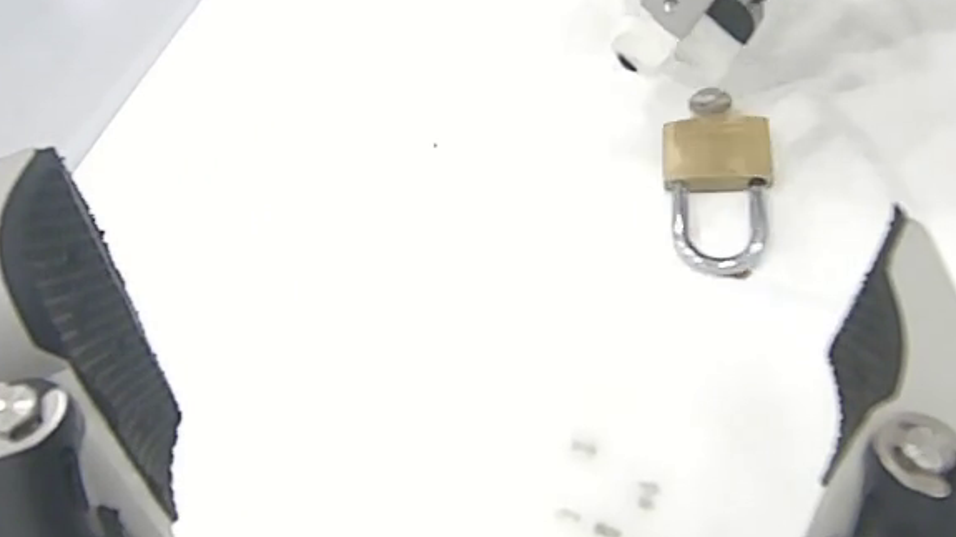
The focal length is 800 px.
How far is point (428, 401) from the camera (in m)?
0.302
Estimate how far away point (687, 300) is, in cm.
30.4
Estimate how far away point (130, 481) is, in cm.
8.2
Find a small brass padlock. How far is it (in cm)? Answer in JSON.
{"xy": [709, 153], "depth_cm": 33.2}
